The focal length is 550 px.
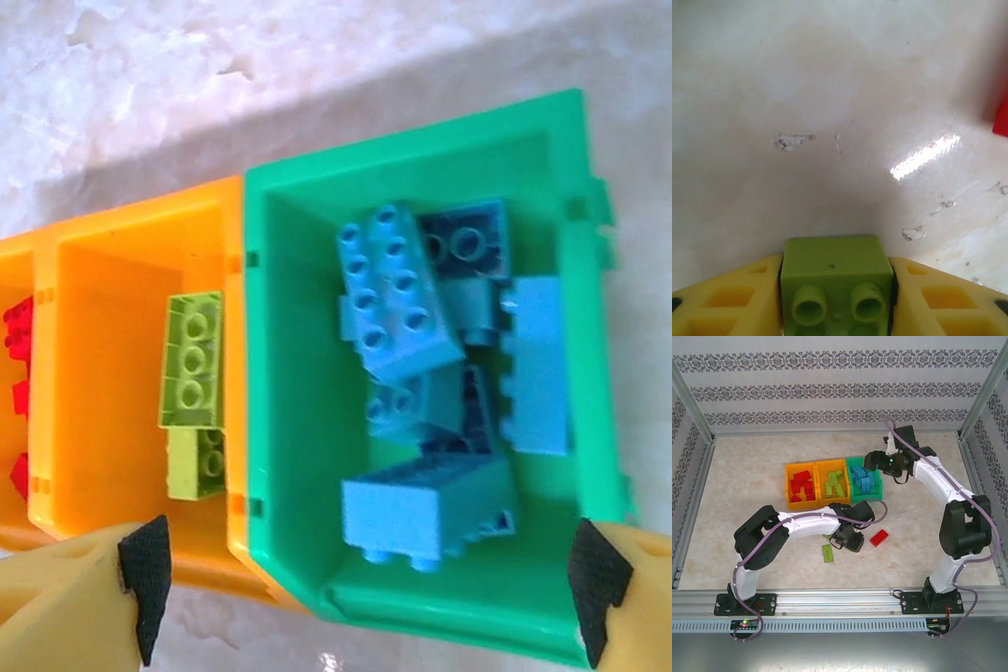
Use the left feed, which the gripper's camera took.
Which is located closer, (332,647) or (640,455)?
(640,455)

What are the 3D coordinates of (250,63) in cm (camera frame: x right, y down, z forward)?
(-4.8, -15.5, 31.7)

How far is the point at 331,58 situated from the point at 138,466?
23.7 cm

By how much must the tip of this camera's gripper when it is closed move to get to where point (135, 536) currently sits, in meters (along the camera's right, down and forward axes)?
(-0.036, -0.006, -0.008)

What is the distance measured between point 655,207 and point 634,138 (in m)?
0.029

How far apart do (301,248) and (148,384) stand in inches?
5.30

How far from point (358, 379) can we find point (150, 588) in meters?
0.169

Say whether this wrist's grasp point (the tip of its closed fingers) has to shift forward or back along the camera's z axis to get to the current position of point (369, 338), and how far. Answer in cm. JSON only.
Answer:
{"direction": "forward", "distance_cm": 10.1}

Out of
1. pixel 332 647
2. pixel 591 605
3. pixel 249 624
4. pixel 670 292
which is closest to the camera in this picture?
pixel 591 605

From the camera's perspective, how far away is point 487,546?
225mm

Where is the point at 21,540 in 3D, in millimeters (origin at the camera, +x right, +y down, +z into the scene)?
(-184, 120, 328)

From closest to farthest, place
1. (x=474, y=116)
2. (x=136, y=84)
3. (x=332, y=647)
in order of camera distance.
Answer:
(x=474, y=116)
(x=332, y=647)
(x=136, y=84)

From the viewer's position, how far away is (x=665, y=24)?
20.8cm

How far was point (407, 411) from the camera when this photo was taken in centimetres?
19.8

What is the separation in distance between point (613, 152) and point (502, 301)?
0.078 m

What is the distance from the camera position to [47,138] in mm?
414

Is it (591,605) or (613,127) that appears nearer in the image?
(591,605)

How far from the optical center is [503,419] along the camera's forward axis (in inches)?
8.02

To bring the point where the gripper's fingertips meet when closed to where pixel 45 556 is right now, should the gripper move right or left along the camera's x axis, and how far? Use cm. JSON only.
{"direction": "left", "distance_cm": 4.6}

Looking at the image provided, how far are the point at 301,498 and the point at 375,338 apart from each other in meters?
0.068

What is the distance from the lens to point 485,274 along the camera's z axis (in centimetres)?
21.8

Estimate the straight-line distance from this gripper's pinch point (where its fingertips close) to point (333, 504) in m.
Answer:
0.139

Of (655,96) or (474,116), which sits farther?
(655,96)

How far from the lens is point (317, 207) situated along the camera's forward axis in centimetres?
22.0

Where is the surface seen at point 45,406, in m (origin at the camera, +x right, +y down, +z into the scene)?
(-0.134, 0.033, 0.260)

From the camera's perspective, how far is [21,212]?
1.389ft

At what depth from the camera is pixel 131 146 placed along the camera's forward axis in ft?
1.197
